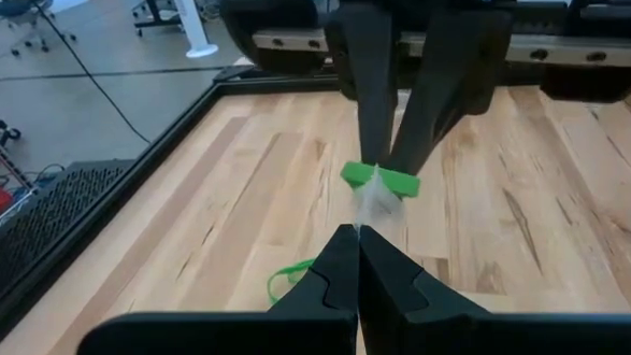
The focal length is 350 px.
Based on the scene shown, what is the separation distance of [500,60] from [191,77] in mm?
3097

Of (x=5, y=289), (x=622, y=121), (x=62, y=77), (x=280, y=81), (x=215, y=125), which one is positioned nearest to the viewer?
(x=5, y=289)

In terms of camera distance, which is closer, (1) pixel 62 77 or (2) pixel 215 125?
(2) pixel 215 125

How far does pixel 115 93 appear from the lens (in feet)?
9.55

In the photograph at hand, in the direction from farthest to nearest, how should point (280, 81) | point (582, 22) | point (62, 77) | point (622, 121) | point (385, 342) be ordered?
1. point (62, 77)
2. point (280, 81)
3. point (622, 121)
4. point (582, 22)
5. point (385, 342)

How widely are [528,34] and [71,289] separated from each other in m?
0.40

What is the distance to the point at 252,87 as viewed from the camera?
604 mm

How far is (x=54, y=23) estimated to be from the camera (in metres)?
4.58

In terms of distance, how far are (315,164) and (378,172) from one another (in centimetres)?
29.8

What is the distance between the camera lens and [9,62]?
4.05 metres

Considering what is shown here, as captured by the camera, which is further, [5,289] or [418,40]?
[5,289]

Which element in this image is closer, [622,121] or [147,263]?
[147,263]

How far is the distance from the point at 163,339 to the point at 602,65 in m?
0.18

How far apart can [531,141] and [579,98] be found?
26.8 cm

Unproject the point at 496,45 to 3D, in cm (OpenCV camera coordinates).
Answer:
(6.9, -5.0, 13.0)

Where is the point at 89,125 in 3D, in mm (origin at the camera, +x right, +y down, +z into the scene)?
(-1591, -367, 2489)

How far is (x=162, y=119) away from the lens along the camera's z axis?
2.38 meters

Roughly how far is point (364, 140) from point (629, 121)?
1.428ft

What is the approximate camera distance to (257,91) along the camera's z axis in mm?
604

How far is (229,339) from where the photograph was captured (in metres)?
0.04

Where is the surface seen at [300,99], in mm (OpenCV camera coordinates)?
(-24, -125, 563)

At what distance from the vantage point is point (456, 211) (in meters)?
0.33

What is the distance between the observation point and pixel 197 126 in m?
0.55
